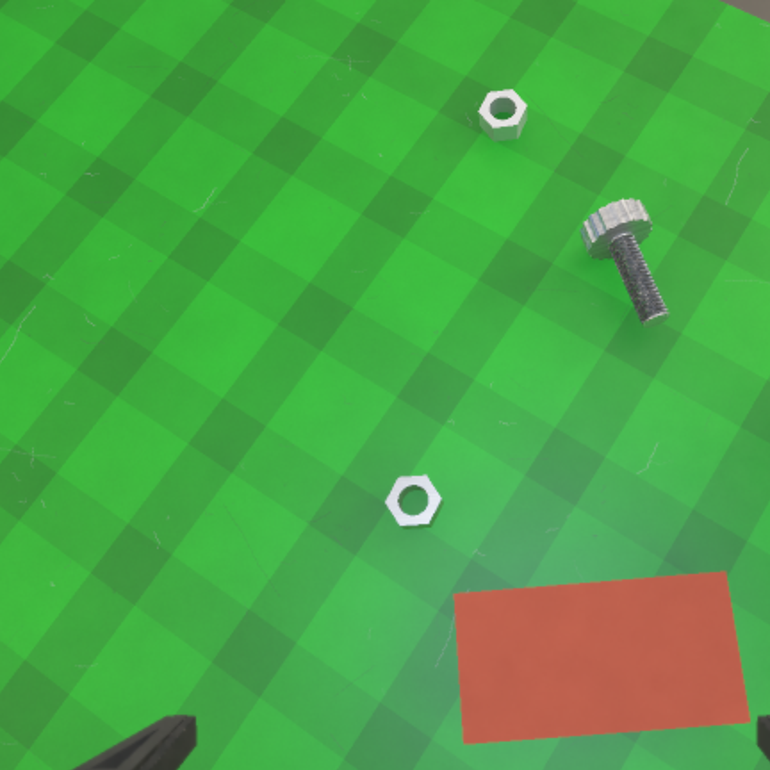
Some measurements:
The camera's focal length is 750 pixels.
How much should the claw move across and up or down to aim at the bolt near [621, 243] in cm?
right 4.9, up 10.4
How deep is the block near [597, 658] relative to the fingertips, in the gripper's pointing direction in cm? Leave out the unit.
9.2
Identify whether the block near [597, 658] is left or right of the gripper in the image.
right
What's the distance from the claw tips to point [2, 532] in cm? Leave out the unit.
21.6
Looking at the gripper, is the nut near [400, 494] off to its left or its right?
left
